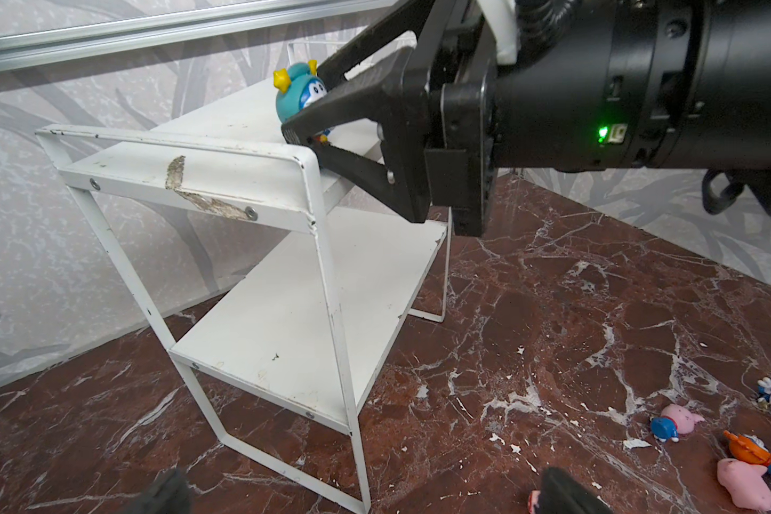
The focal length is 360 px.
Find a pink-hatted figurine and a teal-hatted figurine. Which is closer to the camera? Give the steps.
Pink-hatted figurine: at (740, 475), depth ≈ 35.0 cm
Teal-hatted figurine: at (299, 87), depth ≈ 17.5 cm
Compare the depths: 17.5 < 35.0
Closer: teal-hatted figurine
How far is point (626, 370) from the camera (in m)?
0.475
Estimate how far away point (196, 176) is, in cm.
21.0
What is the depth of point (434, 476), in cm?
40.0
